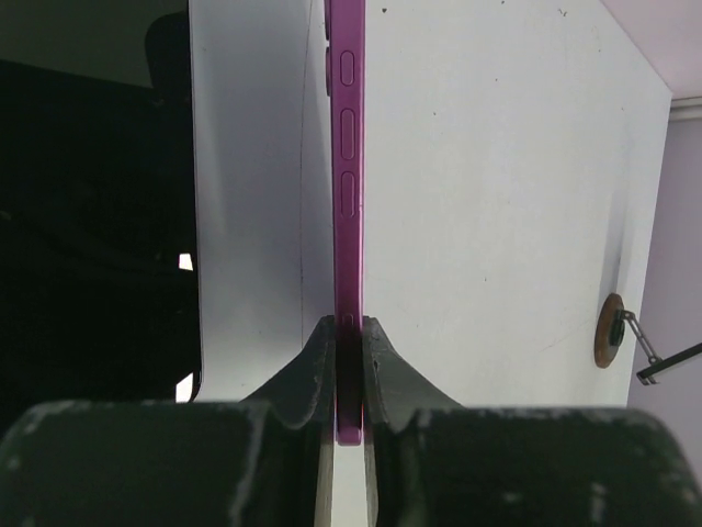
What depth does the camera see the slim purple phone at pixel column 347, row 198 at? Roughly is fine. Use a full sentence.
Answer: The photo places the slim purple phone at pixel column 347, row 198 at a depth of 11 centimeters.
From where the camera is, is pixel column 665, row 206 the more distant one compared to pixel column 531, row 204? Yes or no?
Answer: Yes.
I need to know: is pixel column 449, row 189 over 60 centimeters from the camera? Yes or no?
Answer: No.
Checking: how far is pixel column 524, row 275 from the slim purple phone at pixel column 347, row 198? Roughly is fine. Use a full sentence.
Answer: Measured point to point, pixel column 524, row 275 and the slim purple phone at pixel column 347, row 198 are 26 centimeters apart.
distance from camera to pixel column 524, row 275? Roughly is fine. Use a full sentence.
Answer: The z-distance from the camera to pixel column 524, row 275 is 33 centimeters.
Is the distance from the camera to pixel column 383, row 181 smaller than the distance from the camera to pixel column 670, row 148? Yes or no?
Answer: Yes.
